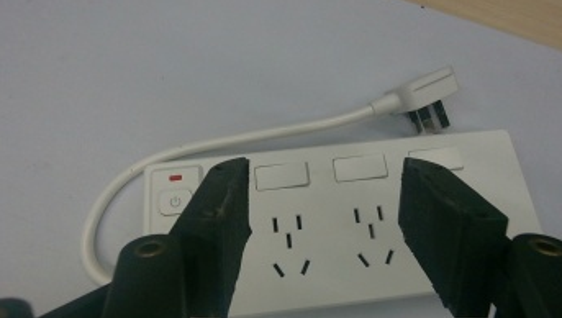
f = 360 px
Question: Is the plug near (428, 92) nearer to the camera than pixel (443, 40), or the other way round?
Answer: the plug near (428, 92)

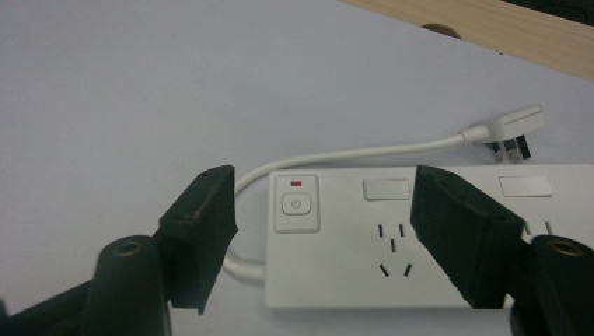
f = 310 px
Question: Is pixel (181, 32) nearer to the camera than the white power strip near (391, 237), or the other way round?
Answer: the white power strip near (391, 237)

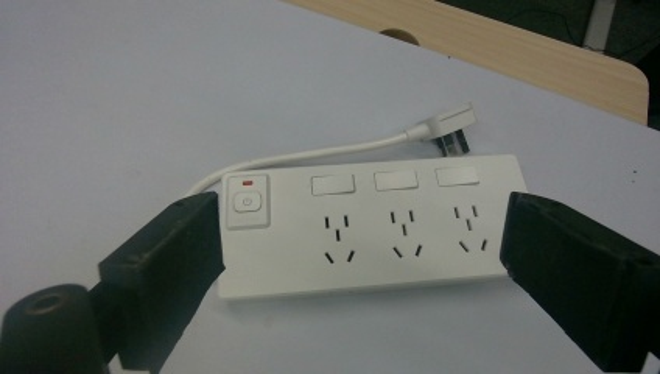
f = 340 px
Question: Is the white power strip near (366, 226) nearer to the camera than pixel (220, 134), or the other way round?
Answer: the white power strip near (366, 226)

